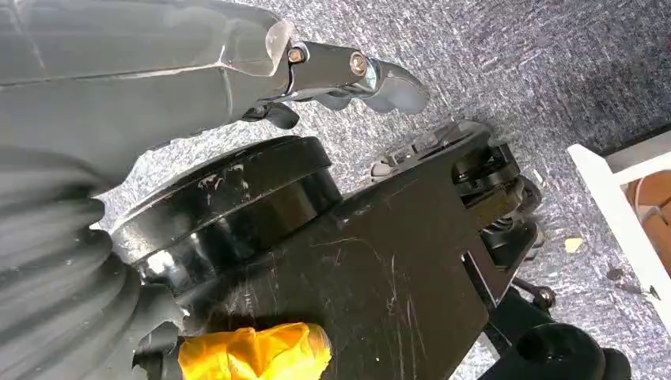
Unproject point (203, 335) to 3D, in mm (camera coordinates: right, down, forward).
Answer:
(-40, 39, 96)

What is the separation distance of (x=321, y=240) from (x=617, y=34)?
34.2cm

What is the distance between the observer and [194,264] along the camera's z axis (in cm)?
10.4

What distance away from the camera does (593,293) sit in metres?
0.35

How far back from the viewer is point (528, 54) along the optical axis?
323mm

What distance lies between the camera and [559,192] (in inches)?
13.53

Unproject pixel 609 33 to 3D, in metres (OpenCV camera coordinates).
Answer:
(0.232, -0.142, 0.295)

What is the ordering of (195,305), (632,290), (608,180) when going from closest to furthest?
(195,305) → (608,180) → (632,290)

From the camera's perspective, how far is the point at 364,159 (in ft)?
1.40

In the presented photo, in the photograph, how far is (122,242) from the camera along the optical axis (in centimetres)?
10.5

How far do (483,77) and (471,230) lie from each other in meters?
0.26

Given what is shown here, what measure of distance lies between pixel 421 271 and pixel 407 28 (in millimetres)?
317

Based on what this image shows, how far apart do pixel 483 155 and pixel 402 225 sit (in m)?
0.07

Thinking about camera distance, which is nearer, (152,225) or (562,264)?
(152,225)

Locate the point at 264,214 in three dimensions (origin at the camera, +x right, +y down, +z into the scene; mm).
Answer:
(-25, 6, 107)

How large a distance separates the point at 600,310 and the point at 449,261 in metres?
0.33

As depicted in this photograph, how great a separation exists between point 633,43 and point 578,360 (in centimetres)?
27.7

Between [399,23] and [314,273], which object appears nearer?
[314,273]

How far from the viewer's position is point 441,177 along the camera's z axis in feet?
0.47

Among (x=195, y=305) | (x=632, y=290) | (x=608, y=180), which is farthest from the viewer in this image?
(x=632, y=290)

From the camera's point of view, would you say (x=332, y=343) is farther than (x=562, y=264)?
No

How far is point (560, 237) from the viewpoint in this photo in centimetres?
35.4

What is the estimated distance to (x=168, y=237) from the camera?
0.336 feet
